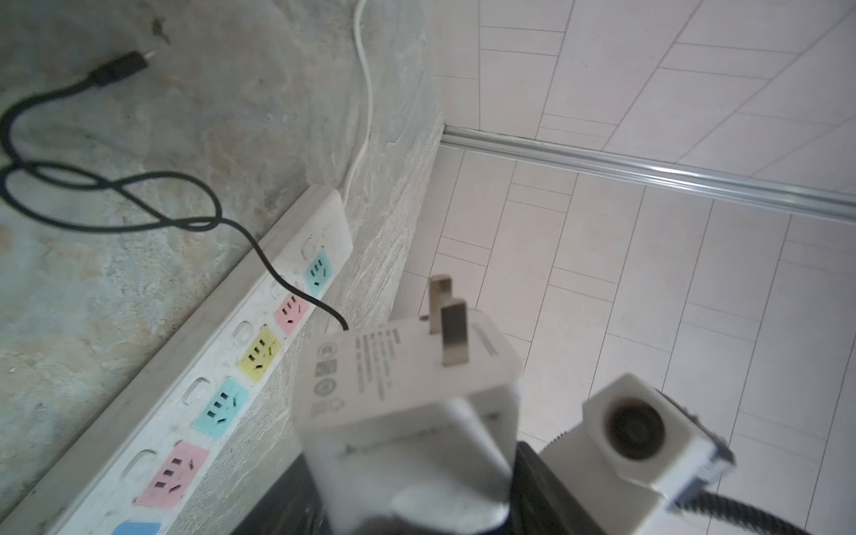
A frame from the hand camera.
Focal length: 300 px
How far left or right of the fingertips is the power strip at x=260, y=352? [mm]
Left by 125 mm.

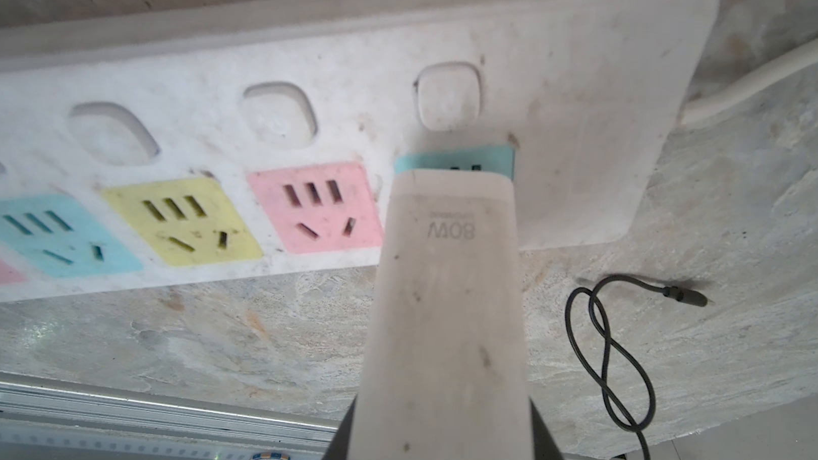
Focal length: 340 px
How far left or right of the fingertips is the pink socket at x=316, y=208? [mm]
Left by 44 mm.

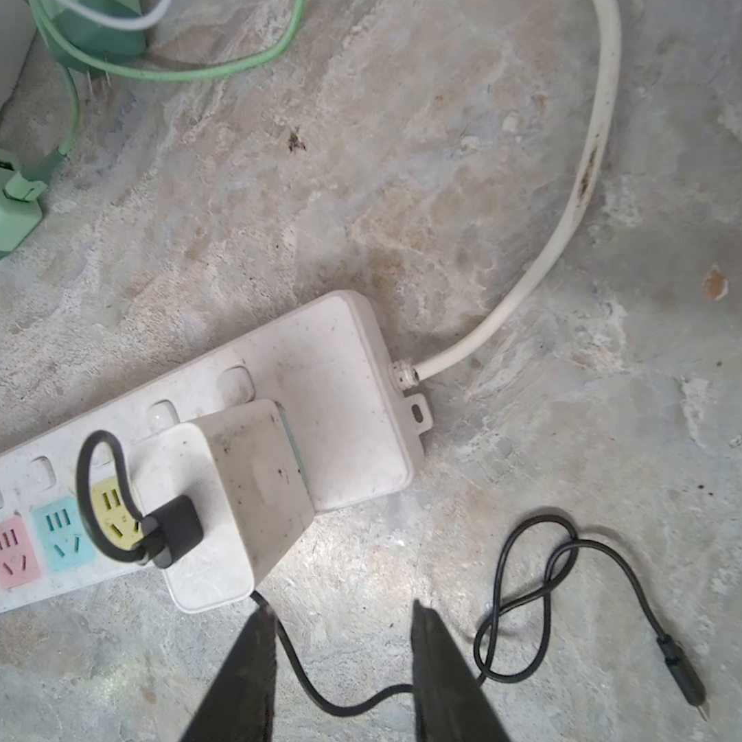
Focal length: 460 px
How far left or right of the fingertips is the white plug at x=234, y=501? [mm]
Left by 36 mm.

